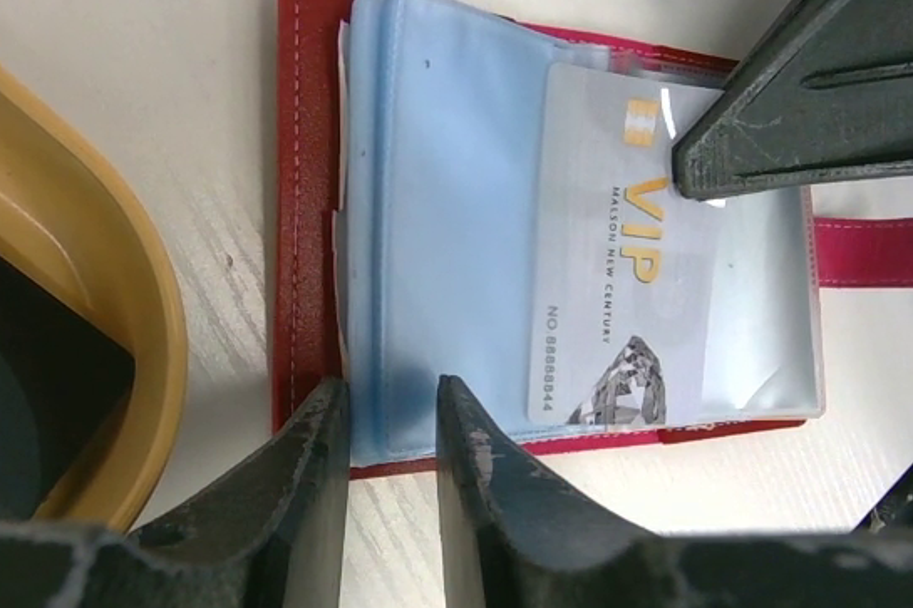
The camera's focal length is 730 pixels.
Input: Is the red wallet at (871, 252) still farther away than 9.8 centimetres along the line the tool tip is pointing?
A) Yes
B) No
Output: B
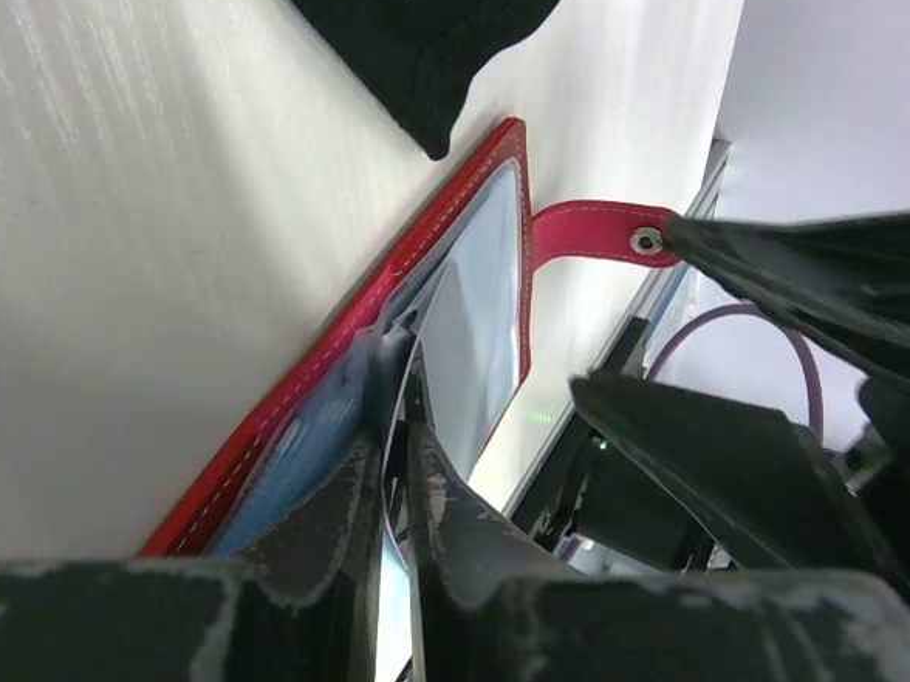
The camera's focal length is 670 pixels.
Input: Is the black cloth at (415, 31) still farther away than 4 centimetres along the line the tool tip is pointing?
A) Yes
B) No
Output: B
